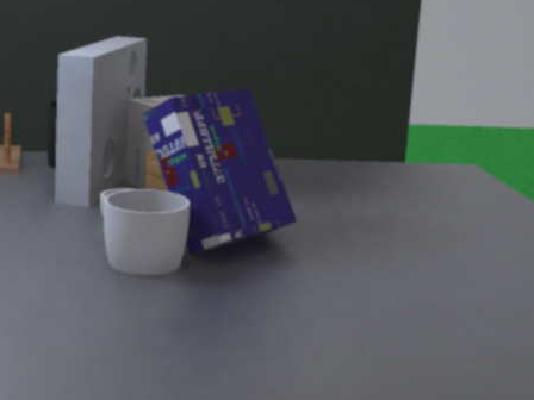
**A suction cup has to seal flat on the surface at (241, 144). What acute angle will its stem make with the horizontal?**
~31 deg

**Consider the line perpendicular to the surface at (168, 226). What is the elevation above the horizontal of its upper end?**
~1 deg

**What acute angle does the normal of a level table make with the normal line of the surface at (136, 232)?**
~88 deg

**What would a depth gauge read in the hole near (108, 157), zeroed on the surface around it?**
~0.006 m

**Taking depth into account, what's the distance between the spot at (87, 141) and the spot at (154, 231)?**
~0.228 m

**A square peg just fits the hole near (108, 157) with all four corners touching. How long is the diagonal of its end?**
~0.046 m

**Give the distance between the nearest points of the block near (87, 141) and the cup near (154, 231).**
~0.146 m

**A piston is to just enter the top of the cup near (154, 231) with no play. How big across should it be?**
~0.074 m

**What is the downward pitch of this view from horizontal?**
~16 deg

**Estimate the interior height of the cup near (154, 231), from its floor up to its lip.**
~0.055 m

